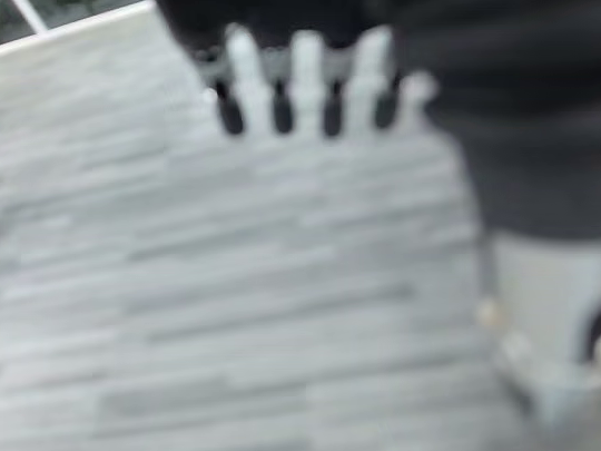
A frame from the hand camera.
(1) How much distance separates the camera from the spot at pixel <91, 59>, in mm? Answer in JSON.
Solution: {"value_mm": 1513}
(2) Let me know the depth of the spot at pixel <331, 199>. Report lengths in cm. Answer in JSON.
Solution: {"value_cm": 70.9}
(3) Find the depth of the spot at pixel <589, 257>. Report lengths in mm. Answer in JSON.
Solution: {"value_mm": 133}
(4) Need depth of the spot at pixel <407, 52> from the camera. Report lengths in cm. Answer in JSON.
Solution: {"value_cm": 12.1}
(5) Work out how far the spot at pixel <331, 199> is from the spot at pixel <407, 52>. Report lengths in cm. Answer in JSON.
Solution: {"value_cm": 58.8}
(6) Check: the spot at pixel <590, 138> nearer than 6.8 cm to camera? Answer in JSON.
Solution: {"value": false}
